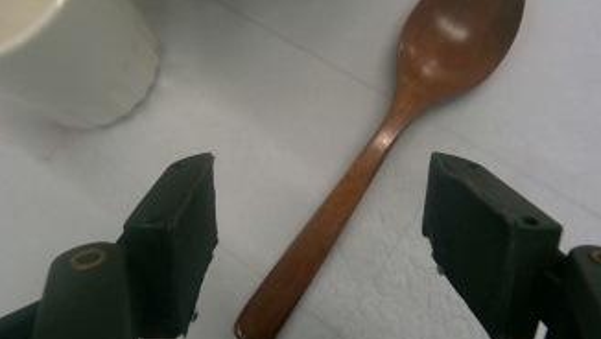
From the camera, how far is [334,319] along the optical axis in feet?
0.511

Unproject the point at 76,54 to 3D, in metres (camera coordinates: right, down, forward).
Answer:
(-0.076, -0.039, 0.131)

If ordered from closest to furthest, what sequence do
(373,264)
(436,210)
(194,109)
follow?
(436,210) → (373,264) → (194,109)

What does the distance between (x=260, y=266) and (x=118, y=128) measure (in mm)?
91

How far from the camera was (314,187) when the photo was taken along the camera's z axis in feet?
0.550

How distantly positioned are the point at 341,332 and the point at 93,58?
0.136 m

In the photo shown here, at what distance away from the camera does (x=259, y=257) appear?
0.535ft

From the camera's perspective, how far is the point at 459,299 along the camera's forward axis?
15.4 cm

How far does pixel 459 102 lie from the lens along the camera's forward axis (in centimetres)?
17.1

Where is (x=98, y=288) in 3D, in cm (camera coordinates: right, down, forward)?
(-3.0, 1.8, 5.9)

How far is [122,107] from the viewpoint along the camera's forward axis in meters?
0.170

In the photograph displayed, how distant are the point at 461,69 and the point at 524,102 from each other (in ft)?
0.104

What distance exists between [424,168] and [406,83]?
0.035 metres

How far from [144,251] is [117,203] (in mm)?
117

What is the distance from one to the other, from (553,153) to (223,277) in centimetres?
14.2

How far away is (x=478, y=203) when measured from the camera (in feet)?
0.263

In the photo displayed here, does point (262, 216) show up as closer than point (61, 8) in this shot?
No

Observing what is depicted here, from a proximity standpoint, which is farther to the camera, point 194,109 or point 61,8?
point 194,109

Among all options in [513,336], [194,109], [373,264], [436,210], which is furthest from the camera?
[194,109]

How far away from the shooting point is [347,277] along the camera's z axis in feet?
0.521

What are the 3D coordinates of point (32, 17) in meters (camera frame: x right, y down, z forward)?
(-0.116, -0.066, 0.166)

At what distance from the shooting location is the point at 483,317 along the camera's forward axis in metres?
0.080

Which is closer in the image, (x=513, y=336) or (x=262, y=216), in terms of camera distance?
(x=513, y=336)
